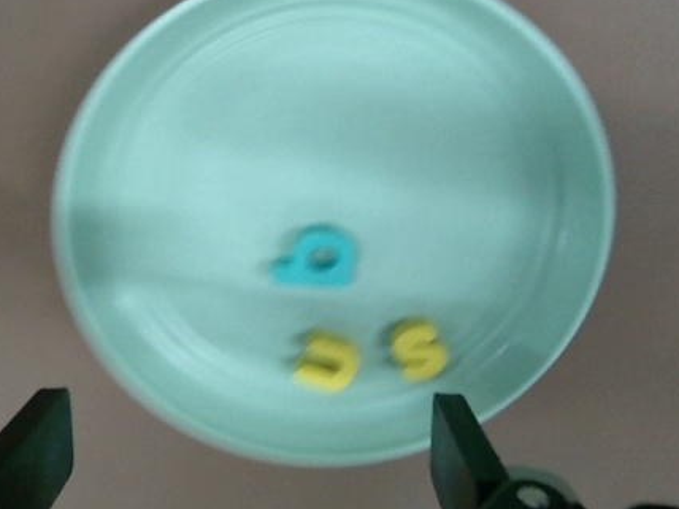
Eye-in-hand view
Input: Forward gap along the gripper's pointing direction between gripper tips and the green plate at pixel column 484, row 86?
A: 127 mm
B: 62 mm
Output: B: 62 mm
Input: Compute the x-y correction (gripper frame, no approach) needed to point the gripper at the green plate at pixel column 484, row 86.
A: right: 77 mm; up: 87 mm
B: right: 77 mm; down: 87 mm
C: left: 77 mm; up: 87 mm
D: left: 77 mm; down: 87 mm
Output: A: right: 77 mm; up: 87 mm
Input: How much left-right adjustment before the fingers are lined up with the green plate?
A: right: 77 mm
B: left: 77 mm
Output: A: right: 77 mm
